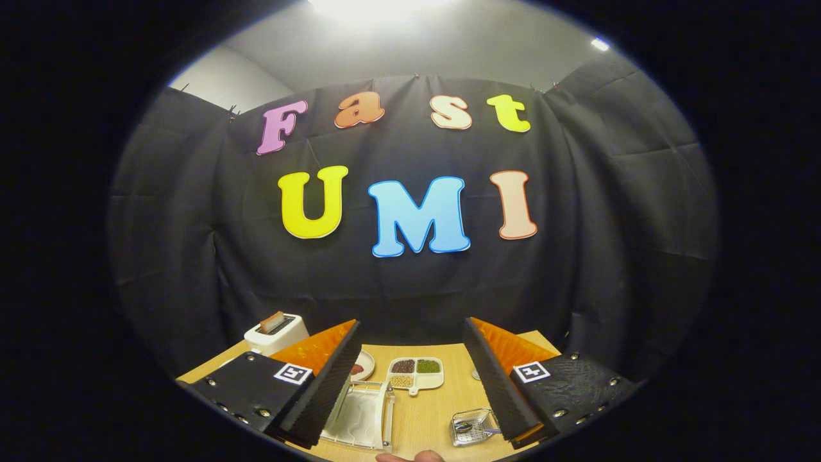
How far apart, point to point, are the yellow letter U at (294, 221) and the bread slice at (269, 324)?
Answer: 17.6 inches.
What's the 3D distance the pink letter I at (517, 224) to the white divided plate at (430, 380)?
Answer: 26.0 inches.
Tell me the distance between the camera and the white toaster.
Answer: 18.7 inches.
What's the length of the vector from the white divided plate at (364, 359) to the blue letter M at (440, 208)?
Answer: 24.5 inches.
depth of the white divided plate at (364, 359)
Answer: 20.9 inches.
